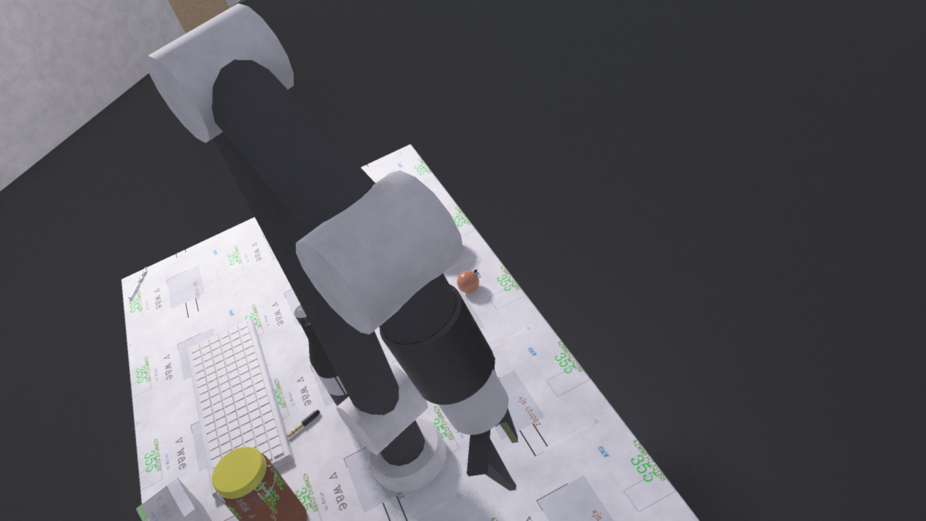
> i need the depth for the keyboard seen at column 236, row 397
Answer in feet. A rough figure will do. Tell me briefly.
Approximately 4 ft.
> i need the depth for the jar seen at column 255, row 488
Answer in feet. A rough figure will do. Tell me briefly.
Approximately 3 ft.
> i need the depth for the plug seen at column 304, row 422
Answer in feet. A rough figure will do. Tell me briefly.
Approximately 4 ft.
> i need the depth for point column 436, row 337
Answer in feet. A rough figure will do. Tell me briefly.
Approximately 2 ft.
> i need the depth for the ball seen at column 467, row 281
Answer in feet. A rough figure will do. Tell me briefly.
Approximately 4 ft.
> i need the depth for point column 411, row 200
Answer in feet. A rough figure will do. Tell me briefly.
Approximately 2 ft.
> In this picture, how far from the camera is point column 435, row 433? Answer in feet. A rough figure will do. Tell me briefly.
That's 4 ft.
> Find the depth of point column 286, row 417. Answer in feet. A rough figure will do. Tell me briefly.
Estimated at 4 ft.
